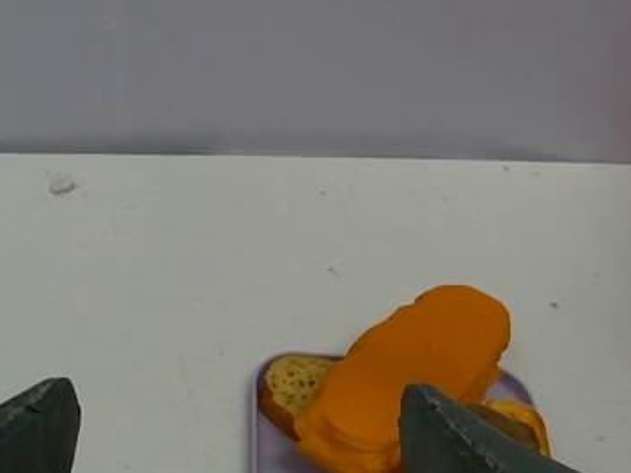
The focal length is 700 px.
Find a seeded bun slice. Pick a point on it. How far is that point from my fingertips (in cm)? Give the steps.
Where the fingertips would meet: pixel (234, 398), depth ≈ 14.9 cm
Seeded bun slice: pixel (291, 388), depth ≈ 50.4 cm
Ahead = object depth − fingertip depth = 50.4 − 14.9 = 35.5 cm
Right of the fingertips ≈ 2.9 cm
Down from the fingertips ≈ 3.3 cm
Straight-line distance = √(ahead² + right² + down²) = √(35.5² + 2.9² + 3.3²) = 35.8 cm
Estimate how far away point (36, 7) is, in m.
0.591
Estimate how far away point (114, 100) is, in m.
0.667
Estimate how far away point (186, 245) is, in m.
0.628
